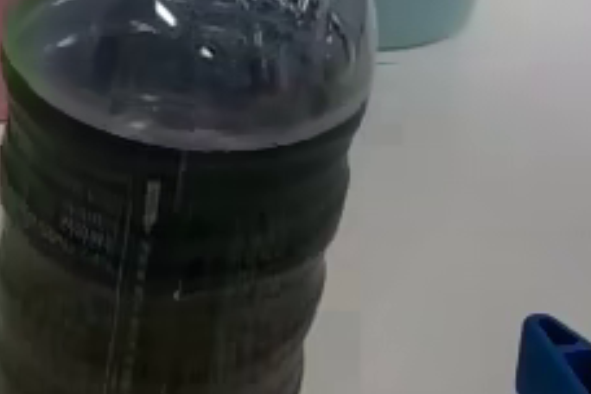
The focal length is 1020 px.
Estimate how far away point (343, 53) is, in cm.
17.2
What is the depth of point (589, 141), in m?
0.403
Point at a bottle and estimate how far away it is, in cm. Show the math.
Location: (187, 219)
Edges: (5, 86), (348, 166)
Size in the image = √((348 - 5)² + (166 - 86)²) = 352 px
True size ≈ 6.3 cm
Distance from the camera = focal length · true size / size in the image = 1020 · 6.3 / 352 = 18.3 cm
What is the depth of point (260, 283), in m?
0.183
